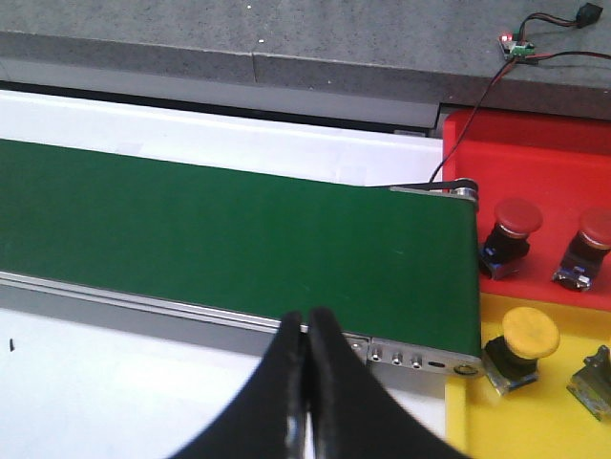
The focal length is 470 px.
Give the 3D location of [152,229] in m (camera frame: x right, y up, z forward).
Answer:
(-0.130, -0.010, 0.407)

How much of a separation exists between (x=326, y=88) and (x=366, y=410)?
0.514 m

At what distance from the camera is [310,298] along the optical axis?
0.359m

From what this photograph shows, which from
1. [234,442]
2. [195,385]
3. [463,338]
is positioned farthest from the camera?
[195,385]

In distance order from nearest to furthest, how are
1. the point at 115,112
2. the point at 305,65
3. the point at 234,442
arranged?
the point at 234,442 → the point at 305,65 → the point at 115,112

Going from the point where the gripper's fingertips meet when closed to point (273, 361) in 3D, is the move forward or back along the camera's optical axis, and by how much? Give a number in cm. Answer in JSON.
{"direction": "back", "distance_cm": 2.9}

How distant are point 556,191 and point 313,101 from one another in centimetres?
29.5

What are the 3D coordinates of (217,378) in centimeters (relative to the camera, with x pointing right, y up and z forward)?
(-7.1, -13.3, 39.2)

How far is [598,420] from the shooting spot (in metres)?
0.359

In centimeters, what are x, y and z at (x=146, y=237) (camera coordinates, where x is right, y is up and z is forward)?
(-13.3, -1.6, 40.2)

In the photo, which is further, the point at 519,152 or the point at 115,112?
the point at 115,112

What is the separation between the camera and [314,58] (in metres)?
0.531

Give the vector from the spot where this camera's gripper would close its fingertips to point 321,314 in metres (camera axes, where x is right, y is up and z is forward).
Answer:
(0.001, 0.009, -0.006)

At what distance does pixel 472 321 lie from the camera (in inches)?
13.47

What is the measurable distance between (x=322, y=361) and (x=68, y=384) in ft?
1.247

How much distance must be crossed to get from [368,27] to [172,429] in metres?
0.481

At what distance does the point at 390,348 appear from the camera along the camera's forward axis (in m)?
0.332

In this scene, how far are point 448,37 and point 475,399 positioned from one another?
399mm

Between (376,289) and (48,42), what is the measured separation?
1.687 feet

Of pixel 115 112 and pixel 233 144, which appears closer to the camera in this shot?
pixel 233 144

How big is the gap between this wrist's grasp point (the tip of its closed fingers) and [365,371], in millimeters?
34

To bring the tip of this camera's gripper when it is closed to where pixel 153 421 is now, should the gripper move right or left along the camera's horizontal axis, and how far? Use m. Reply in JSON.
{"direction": "left", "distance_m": 0.120}

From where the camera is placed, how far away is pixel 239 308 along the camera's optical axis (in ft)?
1.161

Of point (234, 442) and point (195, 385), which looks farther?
point (195, 385)

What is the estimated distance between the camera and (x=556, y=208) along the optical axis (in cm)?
50.0

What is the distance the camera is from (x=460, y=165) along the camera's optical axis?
54.4 centimetres

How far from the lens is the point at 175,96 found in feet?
2.078
